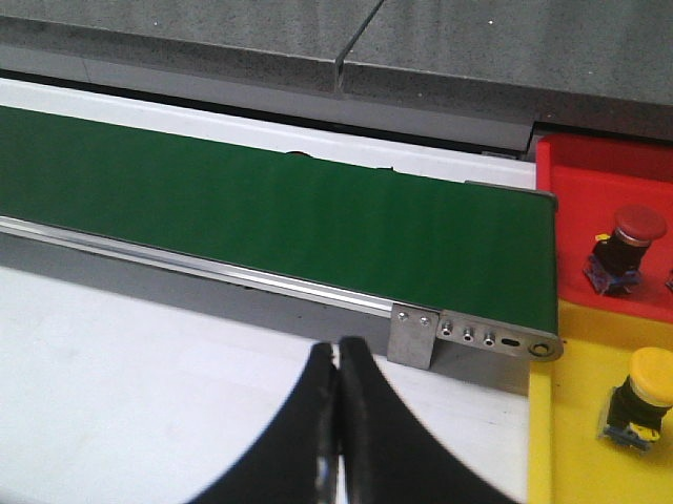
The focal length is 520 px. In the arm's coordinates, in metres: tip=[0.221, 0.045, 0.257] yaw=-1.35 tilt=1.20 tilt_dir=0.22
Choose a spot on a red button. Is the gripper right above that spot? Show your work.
Red button: pixel (638, 221)
Where the gripper would land: below the picture
Error right in the picture: about 0.231 m
Error up in the picture: about 0.247 m
Picture right, in the arm's axes = (cos(yaw), sin(yaw)) = (cos(-1.35), sin(-1.35)) = (0.219, -0.976)
Picture up, in the arm's axes = (-sin(yaw), cos(yaw)) = (0.976, 0.219)
Move = error right * picture right + error up * picture up = 0.231 * (0.219, -0.976) + 0.247 * (0.976, 0.219) = (0.292, -0.171) m
Target = tip + move = (0.221, 0.045) + (0.292, -0.171) = (0.513, -0.126) m
Length of the move = sqrt(0.292^2 + (-0.171)^2) = 0.338 m
Lined up (within 0.02 m)? 0.338 >= 0.02, so no
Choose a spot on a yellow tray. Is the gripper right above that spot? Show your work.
Yellow tray: pixel (575, 467)
Where the gripper would land: below the picture
Error right in the picture: about 0.149 m
Error up in the picture: about 0.092 m
Picture right, in the arm's axes = (cos(yaw), sin(yaw)) = (cos(-1.35), sin(-1.35)) = (0.219, -0.976)
Picture up, in the arm's axes = (-sin(yaw), cos(yaw)) = (0.976, 0.219)
Move = error right * picture right + error up * picture up = 0.149 * (0.219, -0.976) + 0.092 * (0.976, 0.219) = (0.122, -0.125) m
Target = tip + move = (0.221, 0.045) + (0.122, -0.125) = (0.343, -0.080) m
Length of the move = sqrt(0.122^2 + (-0.125)^2) = 0.175 m
Lined up (within 0.02 m)? 0.175 >= 0.02, so no
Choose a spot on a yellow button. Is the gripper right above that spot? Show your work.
Yellow button: pixel (650, 372)
Where the gripper would land: below the picture
Error right in the picture: about 0.183 m
Error up in the picture: about 0.115 m
Picture right, in the arm's axes = (cos(yaw), sin(yaw)) = (cos(-1.35), sin(-1.35)) = (0.219, -0.976)
Picture up, in the arm's axes = (-sin(yaw), cos(yaw)) = (0.976, 0.219)
Move = error right * picture right + error up * picture up = 0.183 * (0.219, -0.976) + 0.115 * (0.976, 0.219) = (0.152, -0.153) m
Target = tip + move = (0.221, 0.045) + (0.152, -0.153) = (0.373, -0.108) m
Length of the move = sqrt(0.152^2 + (-0.153)^2) = 0.216 m
Lined up (within 0.02 m)? 0.216 >= 0.02, so no
